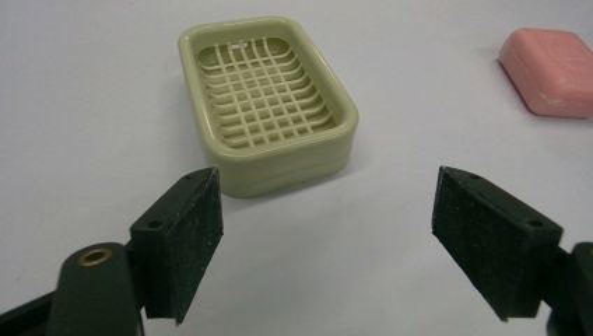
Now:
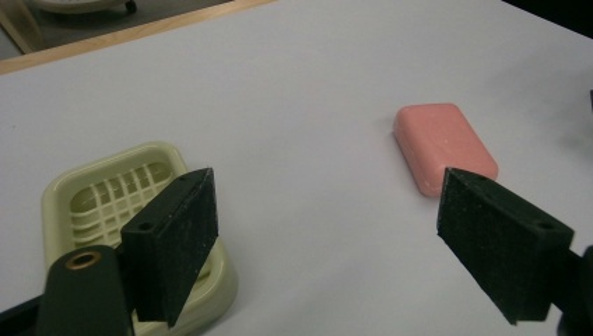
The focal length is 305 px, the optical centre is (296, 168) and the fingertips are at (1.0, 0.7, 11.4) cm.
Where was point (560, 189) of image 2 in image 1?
out of view
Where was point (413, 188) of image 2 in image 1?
[521, 106]
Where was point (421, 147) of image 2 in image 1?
[540, 62]
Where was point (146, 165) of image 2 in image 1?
[265, 38]
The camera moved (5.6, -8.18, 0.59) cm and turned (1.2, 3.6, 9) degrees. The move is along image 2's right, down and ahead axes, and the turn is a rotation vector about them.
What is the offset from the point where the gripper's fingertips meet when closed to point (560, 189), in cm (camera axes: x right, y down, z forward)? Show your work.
Same point in image 1: out of view, so can't triangulate
Estimated depth: about 23.5 cm
Right of the camera: about 20.6 cm
Down from the camera: about 1.7 cm
Offset = (right, down, depth) - fingertips = (20.6, 1.7, 23.5) - (1.0, 0.7, 11.4) = (19.6, 1.0, 12.1) cm
Between the fingers? no
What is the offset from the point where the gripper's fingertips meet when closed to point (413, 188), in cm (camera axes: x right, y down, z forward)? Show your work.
Same point in image 1: (521, 106)
Lens distortion: small
With the camera's turn undone = (521, 106) rotated by (-1.2, -3.6, -9) degrees = (481, 84)
Disparity in y = 84 - 188 = -104 px
Pixels from centre = 84 - 168 = -84 px
Depth = (focal length * move down - pixels from centre * move ahead) / disparity = (305 * (-8.18) - (-84) * 0.59) / (-104) = (-2494.9 - (-49.56)) / (-104) = -2445.34 / (-104) = 23.5 cm
Right of the camera = (x - centre x) * depth / focal length = (413 - 296) * 23.5 / 305 = 9.0 cm
Down from the camera = (y - centre y) * depth / focal length = (188 - 168) * 23.5 / 305 = 1.5 cm
Offset = (right, down, depth) - fingertips = (9.0, 1.5, 23.5) - (1.0, 0.7, 11.4) = (8.0, 0.8, 12.1) cm
Between the fingers? no
